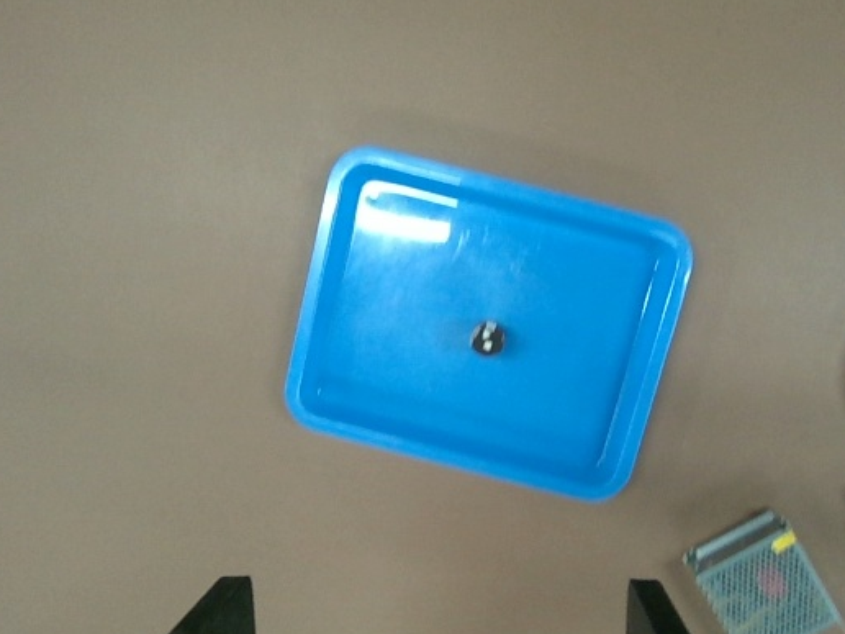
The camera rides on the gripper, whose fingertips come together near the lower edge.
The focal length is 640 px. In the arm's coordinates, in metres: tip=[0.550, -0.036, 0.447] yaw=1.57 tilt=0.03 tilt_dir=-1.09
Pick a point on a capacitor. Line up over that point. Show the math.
Capacitor: pixel (487, 339)
Going straight down, the gripper lands at: (484, 390)
Error right in the picture ≈ 0.005 m
Error up in the picture ≈ 0.051 m
Picture right, in the arm's axes = (cos(yaw), sin(yaw)) = (cos(1.57), sin(1.57)) = (0.001, 1.000)
Picture up, in the arm's axes = (-sin(yaw), cos(yaw)) = (-1.000, 0.001)
Move = error right * picture right + error up * picture up = 0.005 * (0.001, 1.000) + 0.051 * (-1.000, 0.001) = (-0.051, 0.005) m
New position = tip + move = (0.550, -0.036) + (-0.051, 0.005) = (0.499, -0.031) m
Length of the move = sqrt((-0.051)^2 + 0.005^2) = 0.051 m
Lined up before the move (within 0.02 m)? 0.051 >= 0.02, so no
